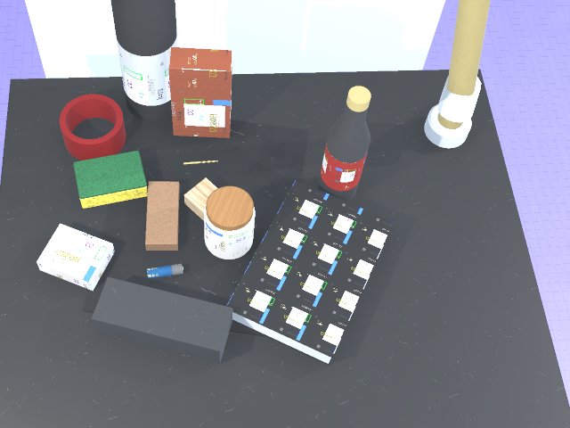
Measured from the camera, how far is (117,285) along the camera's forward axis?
111.5 centimetres

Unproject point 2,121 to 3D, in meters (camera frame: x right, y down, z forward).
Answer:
(-0.752, -0.245, 2.190)

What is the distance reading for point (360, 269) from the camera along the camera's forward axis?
3.838ft

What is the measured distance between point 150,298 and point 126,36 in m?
0.367

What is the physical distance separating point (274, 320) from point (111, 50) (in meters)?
0.804

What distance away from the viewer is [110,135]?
1.239 m

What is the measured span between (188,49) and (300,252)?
1.090 ft

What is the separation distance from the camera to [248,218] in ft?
3.683

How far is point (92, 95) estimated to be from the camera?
127.3 centimetres

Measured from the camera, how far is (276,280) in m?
1.152

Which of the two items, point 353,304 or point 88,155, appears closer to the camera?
point 353,304

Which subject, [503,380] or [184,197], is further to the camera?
[184,197]

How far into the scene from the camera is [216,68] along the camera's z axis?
1167mm

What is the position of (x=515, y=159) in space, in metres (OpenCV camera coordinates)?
(0.629, -0.150, 2.252)

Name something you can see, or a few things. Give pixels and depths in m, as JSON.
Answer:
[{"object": "bottle", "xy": [346, 147], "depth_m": 1.138}, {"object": "book", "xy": [309, 271], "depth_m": 1.163}]

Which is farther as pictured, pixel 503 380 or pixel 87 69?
pixel 87 69

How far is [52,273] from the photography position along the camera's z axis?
116.0 centimetres

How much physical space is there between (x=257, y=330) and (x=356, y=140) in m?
0.296
